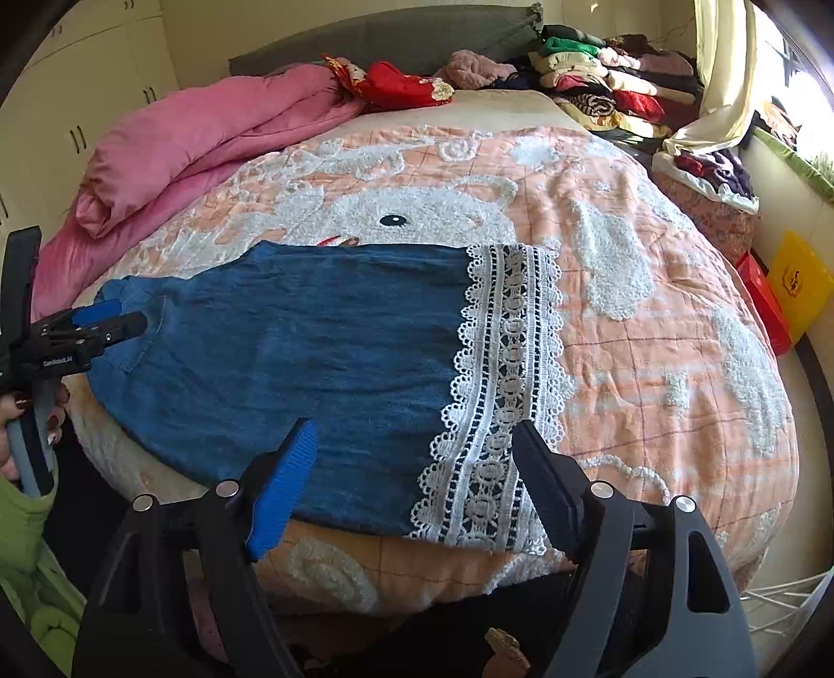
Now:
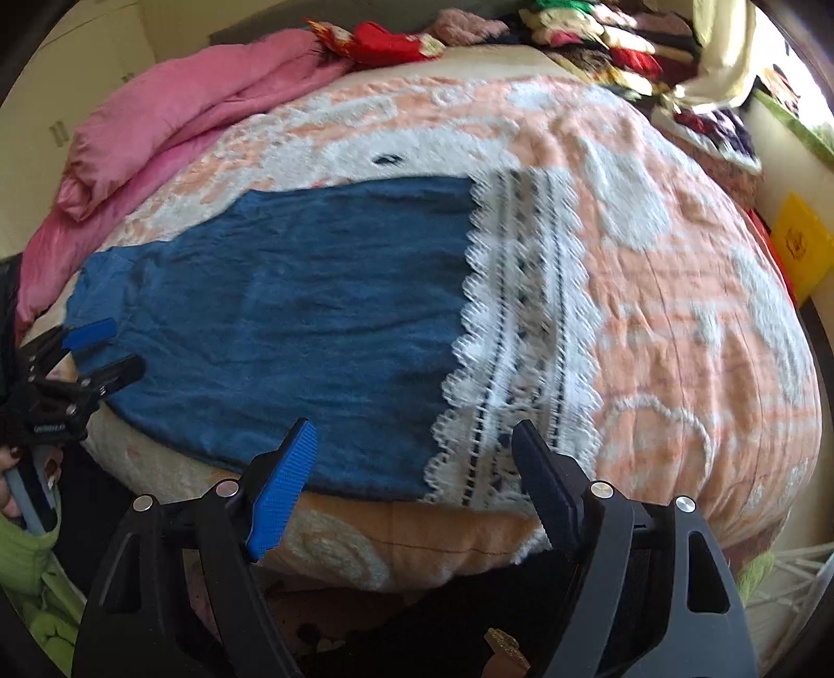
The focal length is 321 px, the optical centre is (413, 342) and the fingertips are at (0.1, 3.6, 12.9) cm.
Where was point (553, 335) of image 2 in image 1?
[526, 404]
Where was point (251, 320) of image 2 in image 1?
[264, 372]
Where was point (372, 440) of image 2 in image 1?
[368, 485]
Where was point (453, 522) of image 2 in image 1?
[434, 555]
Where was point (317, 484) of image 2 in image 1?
[320, 519]
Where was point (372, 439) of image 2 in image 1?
[368, 485]
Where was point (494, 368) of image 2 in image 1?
[473, 431]
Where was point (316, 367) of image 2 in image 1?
[322, 421]
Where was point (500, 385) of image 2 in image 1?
[476, 445]
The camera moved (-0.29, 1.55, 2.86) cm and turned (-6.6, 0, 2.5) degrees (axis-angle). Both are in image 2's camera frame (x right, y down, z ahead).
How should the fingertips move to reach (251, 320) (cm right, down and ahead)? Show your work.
Same point in image 1: (264, 372)
Lens distortion: too large to triangulate
Depth: about 18.6 cm
Right of the camera: about -10.4 cm
Down from the camera: about -1.4 cm
Offset = (right, down, depth) - fingertips = (-10.4, -1.4, 18.6) - (0.1, 3.6, 12.9) = (-10.5, -5.0, 5.7) cm
Would the fingertips close on that exact spot? no
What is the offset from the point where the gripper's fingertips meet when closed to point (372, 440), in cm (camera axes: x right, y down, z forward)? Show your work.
Same point in image 1: (368, 485)
Lens distortion: small
Corrected for the turn = (368, 485) rotated by (6.6, 0, -2.5) degrees = (375, 444)
Shift in y = 444 - 440 = 4 px, too small to triangulate
Depth: about 14.0 cm
Right of the camera: about -1.9 cm
Down from the camera: about 4.4 cm
Offset = (right, down, depth) - fingertips = (-1.9, 4.4, 14.0) - (0.1, 3.6, 12.9) = (-2.0, 0.8, 1.1) cm
Would the fingertips close on that exact spot? maybe
